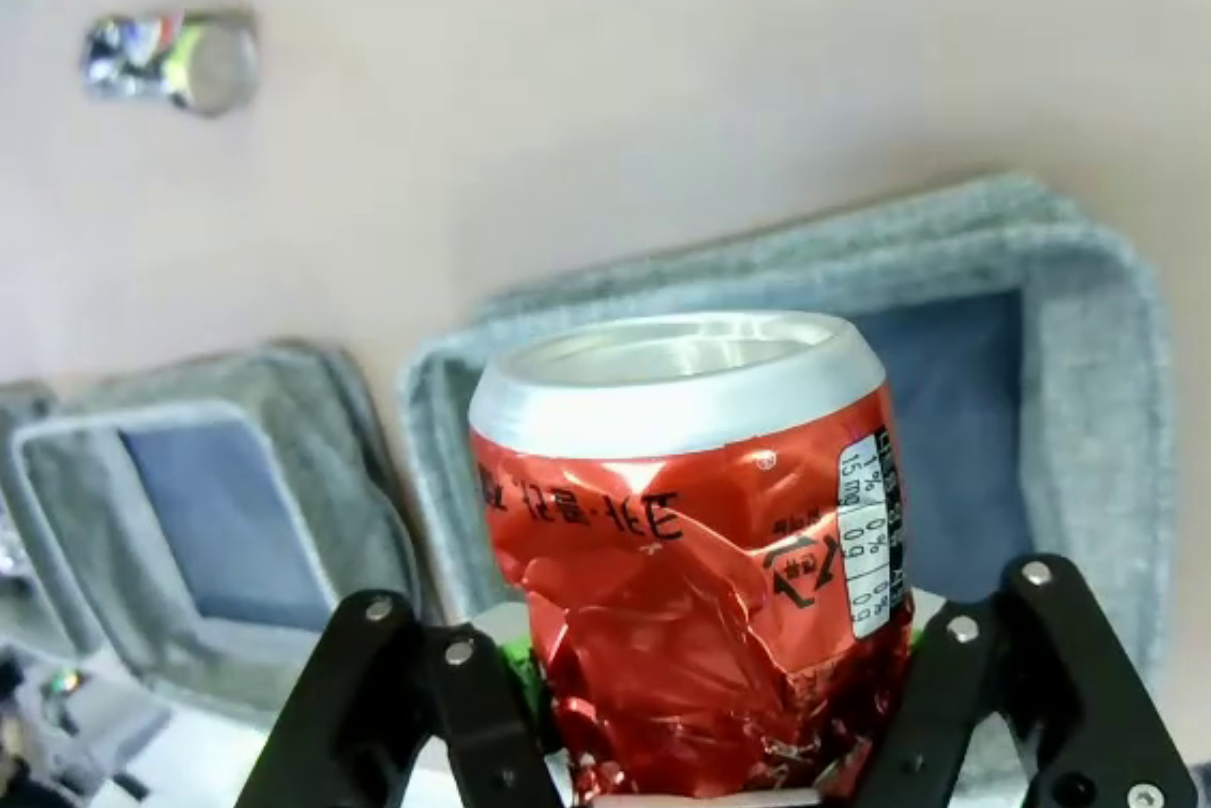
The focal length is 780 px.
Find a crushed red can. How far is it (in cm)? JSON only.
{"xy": [691, 483], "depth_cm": 8.4}
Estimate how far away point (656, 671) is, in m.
0.090
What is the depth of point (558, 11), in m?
0.309
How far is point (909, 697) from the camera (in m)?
0.088
